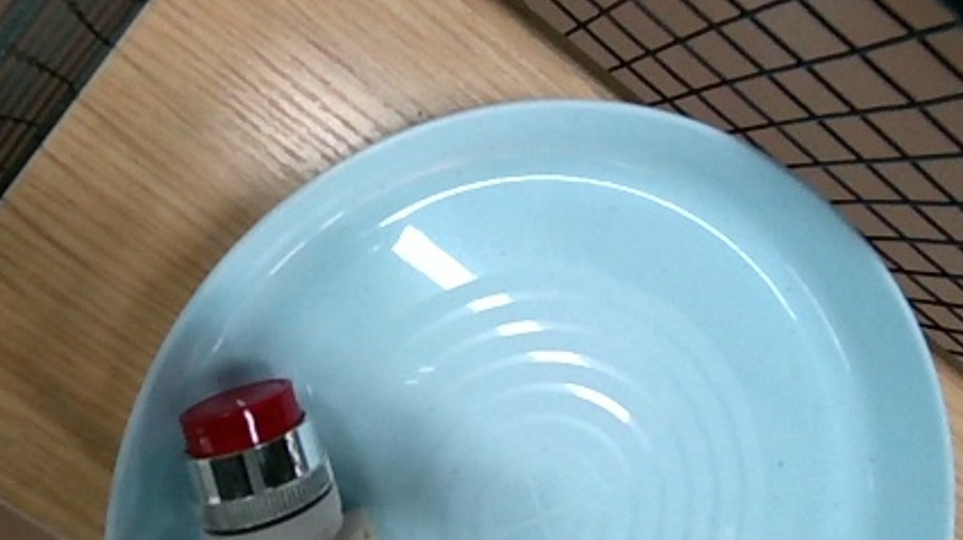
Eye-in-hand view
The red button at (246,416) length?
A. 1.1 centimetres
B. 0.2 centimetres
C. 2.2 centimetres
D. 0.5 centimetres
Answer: C
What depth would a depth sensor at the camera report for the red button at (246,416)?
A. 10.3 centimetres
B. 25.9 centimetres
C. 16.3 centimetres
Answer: C
